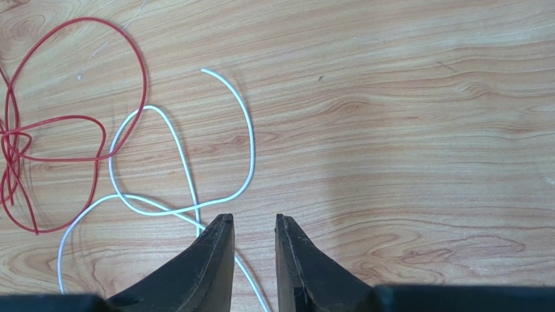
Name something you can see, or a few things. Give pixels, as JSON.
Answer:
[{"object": "white cable", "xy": [183, 157]}]

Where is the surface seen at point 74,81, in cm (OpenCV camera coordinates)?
(-13.9, -5.1, 26.9)

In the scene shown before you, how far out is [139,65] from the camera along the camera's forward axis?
254 millimetres

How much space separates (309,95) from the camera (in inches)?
8.69

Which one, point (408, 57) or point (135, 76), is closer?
point (408, 57)

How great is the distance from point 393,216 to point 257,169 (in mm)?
77

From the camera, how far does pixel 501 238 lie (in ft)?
0.623

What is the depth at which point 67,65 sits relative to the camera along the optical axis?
272 mm

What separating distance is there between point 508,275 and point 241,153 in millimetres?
146

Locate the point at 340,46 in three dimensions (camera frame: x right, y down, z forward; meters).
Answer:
(0.032, -0.057, 0.217)

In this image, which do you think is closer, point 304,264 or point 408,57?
point 304,264

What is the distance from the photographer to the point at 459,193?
7.73 inches

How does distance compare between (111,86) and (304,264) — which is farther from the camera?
(111,86)

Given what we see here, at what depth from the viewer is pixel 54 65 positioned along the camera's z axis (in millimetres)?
275

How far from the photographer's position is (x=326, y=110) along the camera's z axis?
21.7cm

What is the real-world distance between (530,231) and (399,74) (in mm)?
95

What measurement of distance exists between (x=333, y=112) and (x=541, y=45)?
97 millimetres

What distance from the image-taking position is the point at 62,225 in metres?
0.267
